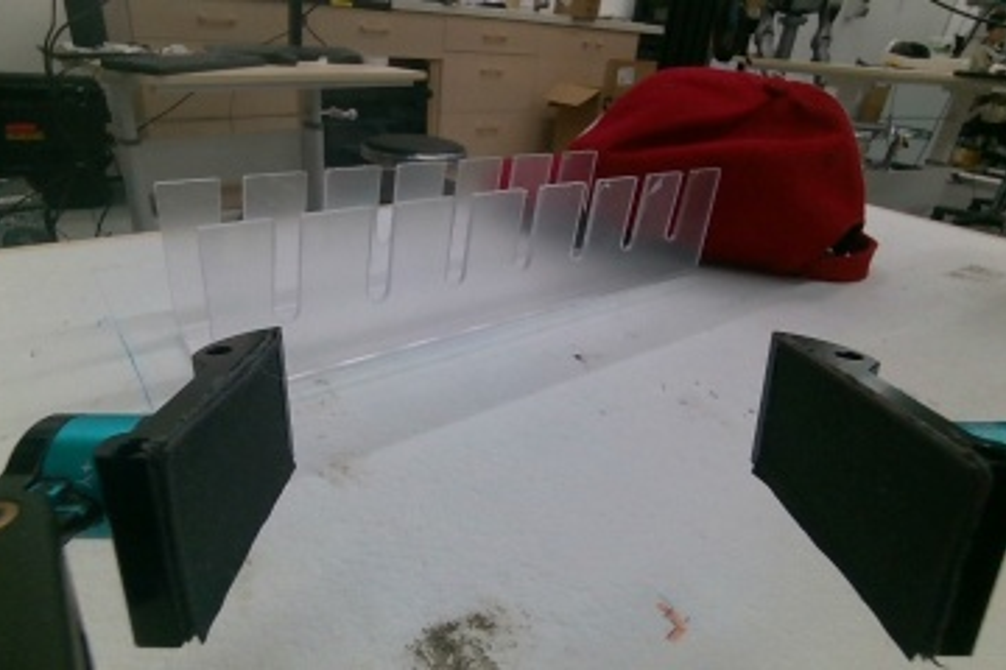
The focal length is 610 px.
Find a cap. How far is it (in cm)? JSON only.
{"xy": [736, 168], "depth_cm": 35.4}
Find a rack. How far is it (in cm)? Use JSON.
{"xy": [431, 244], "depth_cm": 25.2}
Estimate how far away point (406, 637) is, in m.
0.143
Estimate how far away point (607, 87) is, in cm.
294.5
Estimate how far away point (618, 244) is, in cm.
32.6
